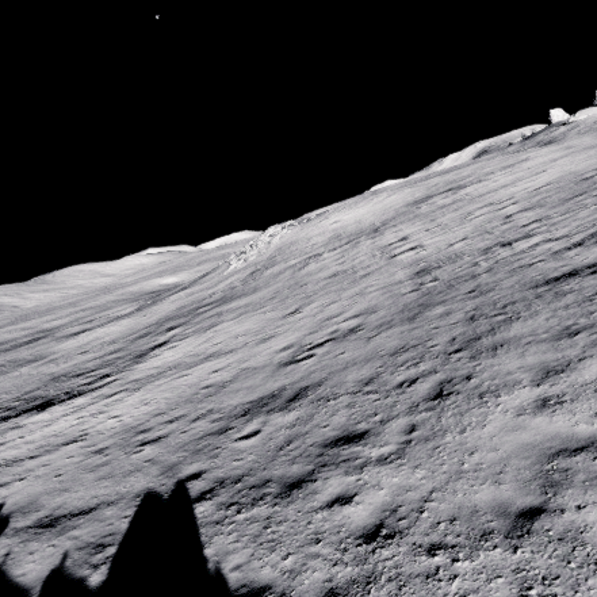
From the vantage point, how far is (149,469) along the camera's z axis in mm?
11434

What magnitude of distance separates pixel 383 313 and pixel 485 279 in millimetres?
3632

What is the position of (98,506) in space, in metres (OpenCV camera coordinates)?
(-5.03, 5.24, 10.27)

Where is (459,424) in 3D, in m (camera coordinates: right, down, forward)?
(3.19, 2.55, 9.13)

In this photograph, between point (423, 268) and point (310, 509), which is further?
point (423, 268)

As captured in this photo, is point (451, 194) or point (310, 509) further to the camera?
point (451, 194)

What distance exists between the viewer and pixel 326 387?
12.6 m

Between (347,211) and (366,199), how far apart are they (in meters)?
2.86

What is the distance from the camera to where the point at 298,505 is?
8.25m

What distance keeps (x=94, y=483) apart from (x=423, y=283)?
1395cm

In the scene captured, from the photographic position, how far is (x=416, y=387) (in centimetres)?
1101

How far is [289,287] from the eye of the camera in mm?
27165

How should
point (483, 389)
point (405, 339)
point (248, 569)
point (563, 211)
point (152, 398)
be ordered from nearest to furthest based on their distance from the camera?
point (248, 569), point (483, 389), point (405, 339), point (152, 398), point (563, 211)

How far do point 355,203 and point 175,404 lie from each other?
110 feet

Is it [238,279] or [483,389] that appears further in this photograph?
[238,279]

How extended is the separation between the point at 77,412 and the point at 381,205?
3187cm

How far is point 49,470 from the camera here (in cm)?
1325

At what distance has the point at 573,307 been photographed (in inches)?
473

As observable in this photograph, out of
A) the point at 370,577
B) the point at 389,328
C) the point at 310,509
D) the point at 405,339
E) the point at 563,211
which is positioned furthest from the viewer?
the point at 563,211

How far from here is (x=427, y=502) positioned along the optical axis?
7.43m

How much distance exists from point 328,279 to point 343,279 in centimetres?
147

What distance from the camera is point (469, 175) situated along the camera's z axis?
41059 millimetres

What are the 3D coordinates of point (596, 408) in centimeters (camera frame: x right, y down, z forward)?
(520, 195, 830)
